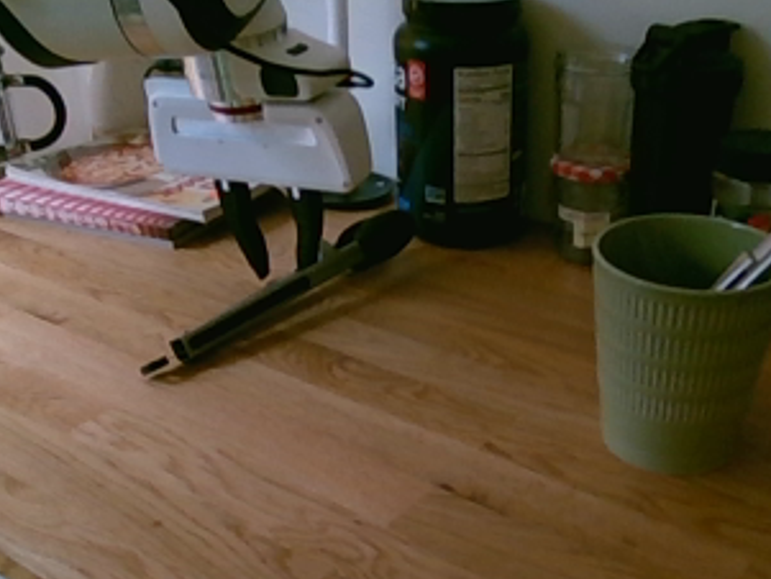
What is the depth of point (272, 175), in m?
0.822
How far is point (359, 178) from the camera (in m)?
0.799
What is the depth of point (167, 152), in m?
0.859
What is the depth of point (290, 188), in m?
0.831
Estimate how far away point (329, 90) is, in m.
0.765
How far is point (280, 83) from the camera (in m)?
0.751
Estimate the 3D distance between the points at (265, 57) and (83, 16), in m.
0.139
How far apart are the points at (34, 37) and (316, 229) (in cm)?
26.1
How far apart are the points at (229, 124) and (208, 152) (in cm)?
3.6
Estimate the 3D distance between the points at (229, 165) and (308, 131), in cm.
9.1
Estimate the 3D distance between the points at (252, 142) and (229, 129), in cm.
2.4
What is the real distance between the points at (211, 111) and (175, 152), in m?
0.072
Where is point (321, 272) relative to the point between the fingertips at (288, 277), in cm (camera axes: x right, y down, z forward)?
3.2, -0.2, -1.8
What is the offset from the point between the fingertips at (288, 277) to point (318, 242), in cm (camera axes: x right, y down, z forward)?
3.3, -2.6, -4.0
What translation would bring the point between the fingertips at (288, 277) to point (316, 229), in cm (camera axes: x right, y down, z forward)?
3.3, -3.5, -5.1
